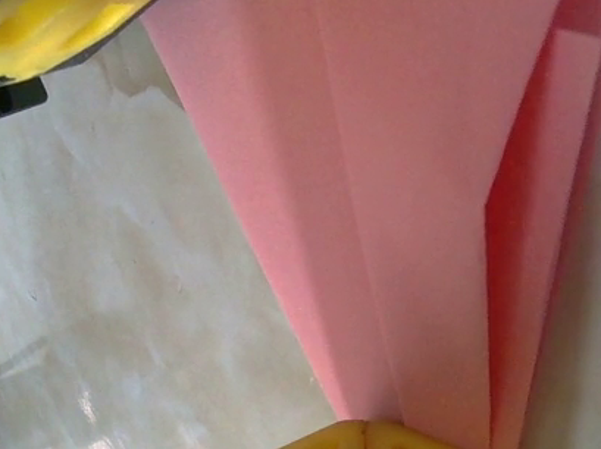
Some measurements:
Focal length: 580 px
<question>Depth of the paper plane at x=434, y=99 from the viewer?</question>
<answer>~69 millimeters.</answer>
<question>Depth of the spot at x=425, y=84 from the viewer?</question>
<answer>~69 millimeters.</answer>
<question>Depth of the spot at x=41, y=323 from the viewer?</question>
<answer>~214 millimeters.</answer>
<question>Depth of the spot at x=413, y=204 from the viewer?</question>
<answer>~75 millimeters.</answer>
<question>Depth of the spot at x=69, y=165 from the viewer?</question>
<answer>~160 millimeters.</answer>
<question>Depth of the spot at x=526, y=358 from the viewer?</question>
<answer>~67 millimeters.</answer>
